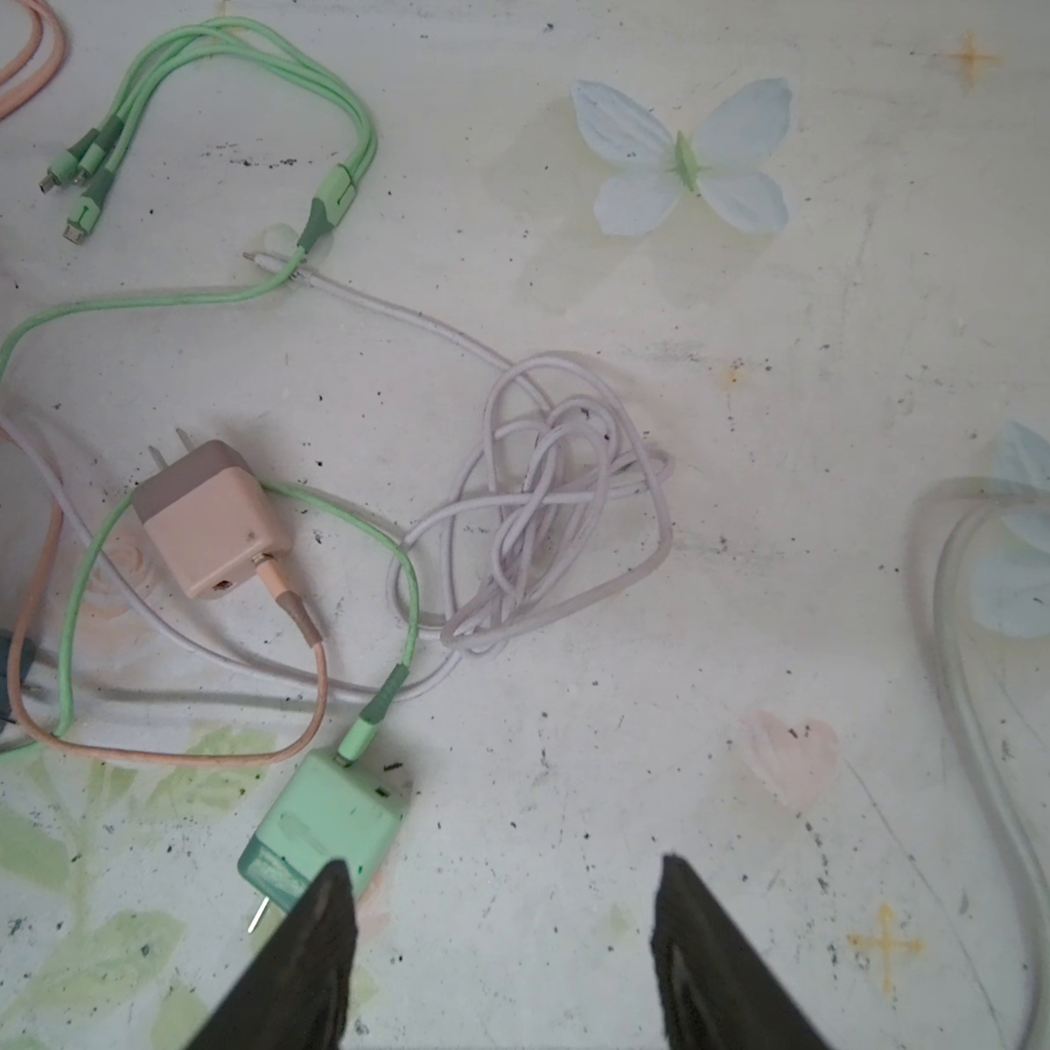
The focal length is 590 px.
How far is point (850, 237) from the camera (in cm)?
26.6
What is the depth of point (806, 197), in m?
0.272
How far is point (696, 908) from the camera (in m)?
0.076
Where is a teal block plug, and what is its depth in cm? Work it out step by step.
Location: (337, 815)
Edges: (273, 805), (374, 872)
Size in the image = √((374 - 273)² + (872 - 805)²) = 121 px
Actual size ≈ 4.1 cm
Distance = focal length · actual size / size in the image = 590 · 4.1 / 121 = 20.0 cm
